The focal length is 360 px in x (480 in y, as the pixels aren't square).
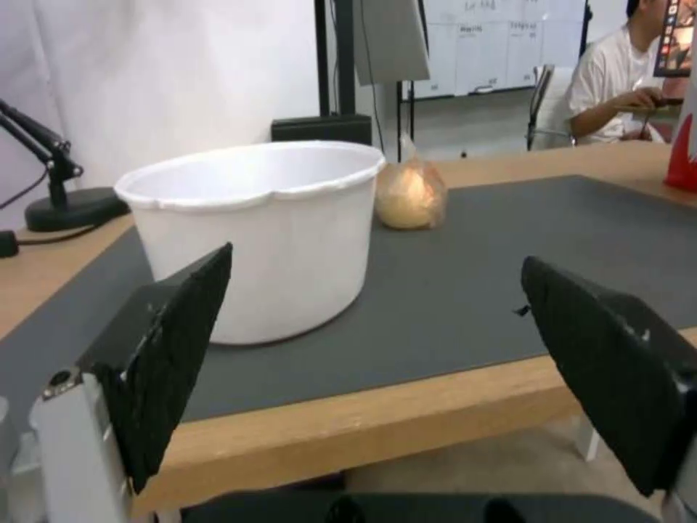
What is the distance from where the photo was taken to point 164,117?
2.468 ft

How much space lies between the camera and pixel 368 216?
0.307 meters

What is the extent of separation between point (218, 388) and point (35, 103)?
734 mm

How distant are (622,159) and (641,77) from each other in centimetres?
164.3

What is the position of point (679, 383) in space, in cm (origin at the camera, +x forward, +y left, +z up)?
(6.7, -6.4, -1.8)

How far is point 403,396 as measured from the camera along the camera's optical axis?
0.238 m

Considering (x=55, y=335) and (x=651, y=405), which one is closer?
(x=651, y=405)

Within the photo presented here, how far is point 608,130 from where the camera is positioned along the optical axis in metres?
1.859

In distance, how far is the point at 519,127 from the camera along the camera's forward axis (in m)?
3.249

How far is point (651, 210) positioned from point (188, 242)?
23.35 inches

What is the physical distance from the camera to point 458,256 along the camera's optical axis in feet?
1.308

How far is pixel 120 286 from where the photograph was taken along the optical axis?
0.377 m

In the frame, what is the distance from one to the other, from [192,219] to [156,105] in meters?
0.640

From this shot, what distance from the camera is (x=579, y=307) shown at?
93 millimetres

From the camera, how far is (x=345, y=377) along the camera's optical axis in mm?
253

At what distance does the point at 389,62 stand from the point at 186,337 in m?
2.015

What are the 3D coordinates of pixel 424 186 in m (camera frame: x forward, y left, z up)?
(0.449, -0.096, 0.073)

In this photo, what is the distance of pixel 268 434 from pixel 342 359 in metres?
0.071

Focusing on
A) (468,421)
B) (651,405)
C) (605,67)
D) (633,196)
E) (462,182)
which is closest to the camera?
(651,405)

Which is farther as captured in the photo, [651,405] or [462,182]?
[462,182]

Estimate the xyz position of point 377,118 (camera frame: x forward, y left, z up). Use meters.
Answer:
(2.876, -0.230, 0.885)

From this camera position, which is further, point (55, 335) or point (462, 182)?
point (462, 182)

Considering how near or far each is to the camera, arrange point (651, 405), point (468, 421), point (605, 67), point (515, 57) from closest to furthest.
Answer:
point (651, 405), point (468, 421), point (605, 67), point (515, 57)
